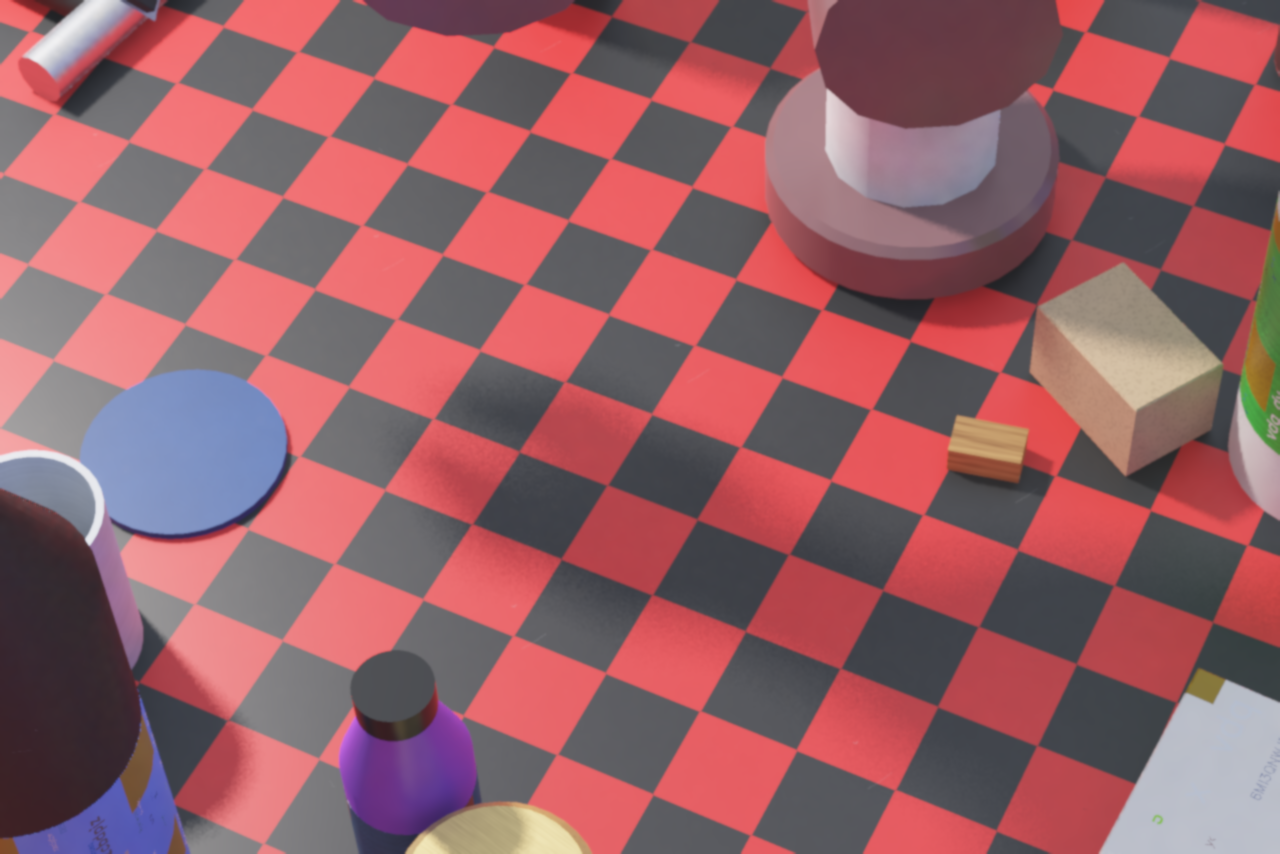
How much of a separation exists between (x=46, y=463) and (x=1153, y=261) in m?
0.511

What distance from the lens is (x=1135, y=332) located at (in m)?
1.230

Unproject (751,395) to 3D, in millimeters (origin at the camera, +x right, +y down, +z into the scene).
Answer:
(50, -14, 1276)

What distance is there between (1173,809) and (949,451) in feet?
0.689

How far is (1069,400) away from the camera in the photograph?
1.255 meters

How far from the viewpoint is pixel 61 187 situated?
136.9 centimetres

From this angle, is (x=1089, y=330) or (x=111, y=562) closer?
(x=111, y=562)

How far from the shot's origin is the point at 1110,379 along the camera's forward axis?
3.985 feet

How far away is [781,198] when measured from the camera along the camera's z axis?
1306mm

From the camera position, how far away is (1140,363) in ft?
4.000

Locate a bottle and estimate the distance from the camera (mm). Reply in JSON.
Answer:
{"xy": [403, 754], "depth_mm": 1014}

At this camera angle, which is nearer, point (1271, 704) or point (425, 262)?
point (1271, 704)

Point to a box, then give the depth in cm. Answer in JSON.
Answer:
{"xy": [1125, 368], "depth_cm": 121.8}

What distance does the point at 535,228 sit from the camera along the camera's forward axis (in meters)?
1.342

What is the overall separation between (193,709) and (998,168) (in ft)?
1.439

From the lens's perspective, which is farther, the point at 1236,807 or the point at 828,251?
the point at 828,251

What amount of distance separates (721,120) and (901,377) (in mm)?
180

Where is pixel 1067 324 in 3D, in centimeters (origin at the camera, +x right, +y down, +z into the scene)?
(18.5, -4.4, 123.4)

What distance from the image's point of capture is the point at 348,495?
4.099 feet
